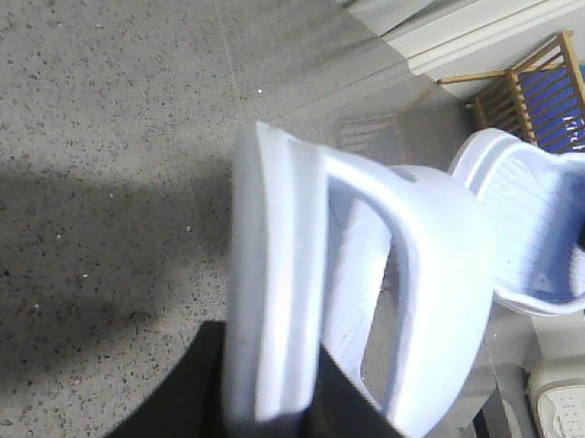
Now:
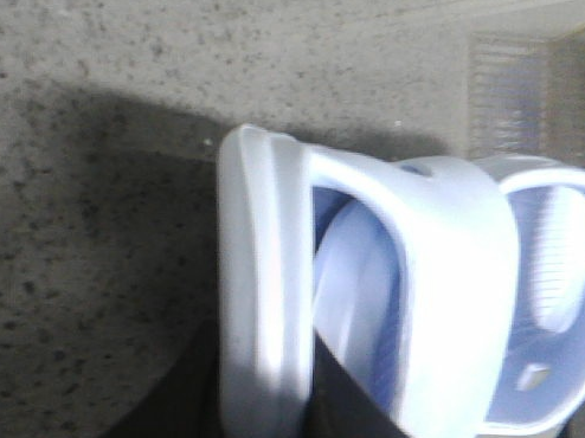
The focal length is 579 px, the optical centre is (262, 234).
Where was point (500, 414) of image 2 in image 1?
hidden
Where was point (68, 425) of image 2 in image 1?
out of view
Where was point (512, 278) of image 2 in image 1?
hidden
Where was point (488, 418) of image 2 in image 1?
hidden
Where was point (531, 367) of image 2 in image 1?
hidden
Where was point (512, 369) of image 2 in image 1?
hidden
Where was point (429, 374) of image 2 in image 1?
hidden
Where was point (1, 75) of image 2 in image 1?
out of view
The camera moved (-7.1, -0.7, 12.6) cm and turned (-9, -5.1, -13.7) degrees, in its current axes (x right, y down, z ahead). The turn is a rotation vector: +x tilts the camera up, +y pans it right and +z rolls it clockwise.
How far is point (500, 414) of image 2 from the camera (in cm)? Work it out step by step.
Same point in image 1: hidden, so can't triangulate
Depth ≈ 21.4 cm
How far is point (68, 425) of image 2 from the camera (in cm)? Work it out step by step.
Same point in image 1: out of view, so can't triangulate
Depth ≈ 13.5 cm
